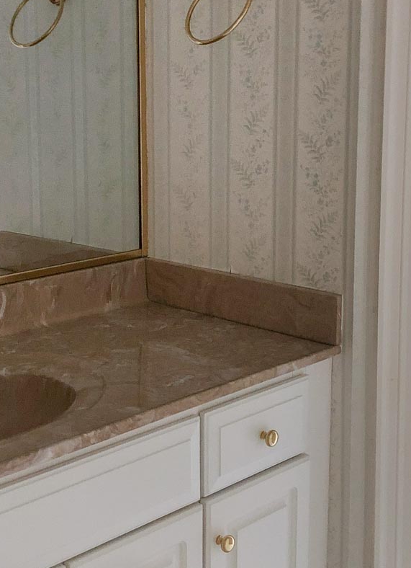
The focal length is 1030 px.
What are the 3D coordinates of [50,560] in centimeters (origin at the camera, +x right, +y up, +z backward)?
(-23, -40, -151)

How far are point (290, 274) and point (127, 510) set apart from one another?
655 mm

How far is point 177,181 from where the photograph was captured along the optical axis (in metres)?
2.25

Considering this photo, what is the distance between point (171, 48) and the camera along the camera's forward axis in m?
2.19

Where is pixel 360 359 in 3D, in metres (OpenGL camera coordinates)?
(0.30, -0.14, -1.98)

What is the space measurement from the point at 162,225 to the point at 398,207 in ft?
2.00

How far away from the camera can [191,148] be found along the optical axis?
7.24 feet

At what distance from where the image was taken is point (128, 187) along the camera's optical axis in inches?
89.4

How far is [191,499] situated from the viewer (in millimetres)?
1739

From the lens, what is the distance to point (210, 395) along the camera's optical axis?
1711 mm

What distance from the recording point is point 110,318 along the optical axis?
7.13 feet

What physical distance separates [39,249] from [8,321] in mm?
170

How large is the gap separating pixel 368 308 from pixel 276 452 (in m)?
0.32

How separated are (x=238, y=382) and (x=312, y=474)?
35 cm

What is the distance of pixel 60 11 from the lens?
6.92 feet

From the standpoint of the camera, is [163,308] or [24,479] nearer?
[24,479]

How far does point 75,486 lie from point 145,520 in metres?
0.19

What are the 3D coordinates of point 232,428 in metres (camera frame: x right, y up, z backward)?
(0.05, -0.25, -1.79)

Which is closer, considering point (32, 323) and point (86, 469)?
point (86, 469)

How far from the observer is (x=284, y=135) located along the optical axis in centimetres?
203

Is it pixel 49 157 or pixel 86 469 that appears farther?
pixel 49 157
